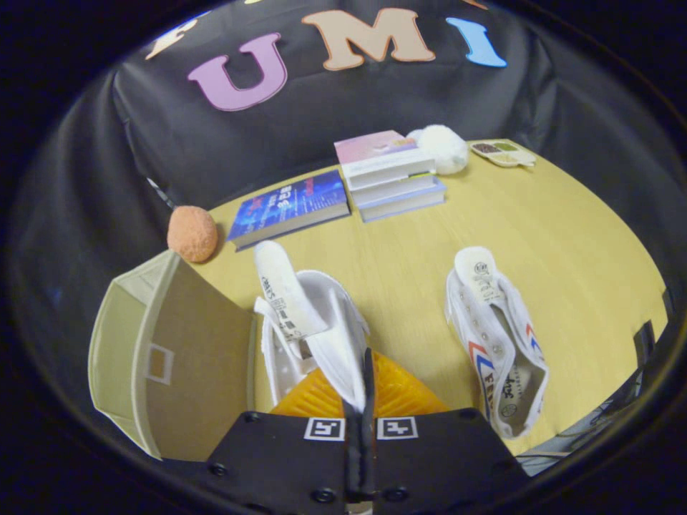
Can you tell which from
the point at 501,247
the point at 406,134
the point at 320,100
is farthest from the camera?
the point at 406,134

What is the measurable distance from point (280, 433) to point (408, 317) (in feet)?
0.772

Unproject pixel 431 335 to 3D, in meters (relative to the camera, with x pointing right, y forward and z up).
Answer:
(0.101, 0.243, -0.102)

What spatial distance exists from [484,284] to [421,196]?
10.09 inches

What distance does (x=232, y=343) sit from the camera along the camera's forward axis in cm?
26.1

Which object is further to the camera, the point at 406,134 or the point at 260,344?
the point at 406,134

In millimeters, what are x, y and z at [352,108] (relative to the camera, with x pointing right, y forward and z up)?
(16, 592, 535)

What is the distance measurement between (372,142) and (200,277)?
0.469 metres

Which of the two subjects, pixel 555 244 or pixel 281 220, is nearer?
pixel 555 244

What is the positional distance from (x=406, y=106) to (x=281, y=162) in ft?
1.522

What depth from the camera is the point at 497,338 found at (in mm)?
157

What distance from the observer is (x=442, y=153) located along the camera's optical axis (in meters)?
0.406

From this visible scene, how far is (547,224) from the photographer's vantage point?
31.1 cm

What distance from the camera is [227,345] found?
0.252 m

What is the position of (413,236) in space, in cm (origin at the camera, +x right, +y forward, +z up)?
(11.3, 36.5, 4.0)

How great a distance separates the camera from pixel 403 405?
0.266ft

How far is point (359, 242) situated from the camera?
38.4 centimetres

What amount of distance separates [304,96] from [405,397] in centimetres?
80.2

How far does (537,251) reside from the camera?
280mm

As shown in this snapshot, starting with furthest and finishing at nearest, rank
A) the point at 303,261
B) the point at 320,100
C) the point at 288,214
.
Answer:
the point at 320,100 → the point at 288,214 → the point at 303,261

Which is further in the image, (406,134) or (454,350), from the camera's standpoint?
(406,134)

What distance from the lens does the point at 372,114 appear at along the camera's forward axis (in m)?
0.611

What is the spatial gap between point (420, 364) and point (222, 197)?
0.867 metres
